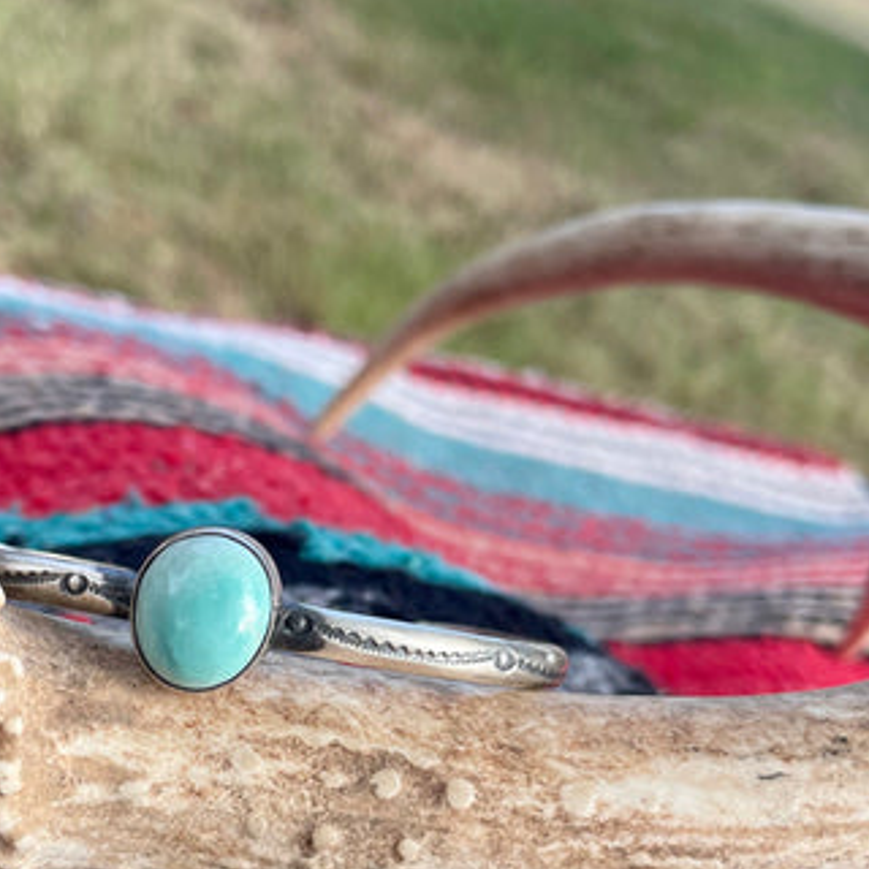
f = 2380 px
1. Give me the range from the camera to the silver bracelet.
about 22.3 centimetres
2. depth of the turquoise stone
about 22.1 centimetres
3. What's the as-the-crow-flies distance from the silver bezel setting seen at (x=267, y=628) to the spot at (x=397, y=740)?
about 1.8 centimetres
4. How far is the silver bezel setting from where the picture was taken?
about 22.5 centimetres
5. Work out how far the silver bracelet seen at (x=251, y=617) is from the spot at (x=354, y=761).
about 1.9 centimetres
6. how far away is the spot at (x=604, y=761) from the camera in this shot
about 23.3 centimetres
